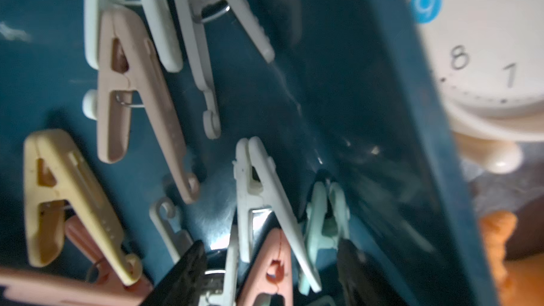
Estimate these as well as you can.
- If you stood in front of the camera looking at it, would the white clock at 483,55 be on your left? Format: JSON
- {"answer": "yes"}
- Which half of the photo, right or left, would you crop off to keep the white clock at 483,55? Format: JSON
- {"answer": "left"}
- If a lamp at the camera lit two equally pale objects, which would get more light, the salmon-pink clothespin at 271,273 or the white clock at 483,55? Format: JSON
- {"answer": "the white clock"}
- If two balls were rolled at equal speed straight from the camera, one to the white clock at 483,55 and one to the salmon-pink clothespin at 271,273, which object would be hit first, the white clock at 483,55 or the salmon-pink clothespin at 271,273? Format: JSON
- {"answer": "the white clock"}
- If the photo were read like a map with north at the top, which of the white clock at 483,55 or the salmon-pink clothespin at 271,273 would be further south? Format: JSON
- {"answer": "the salmon-pink clothespin"}
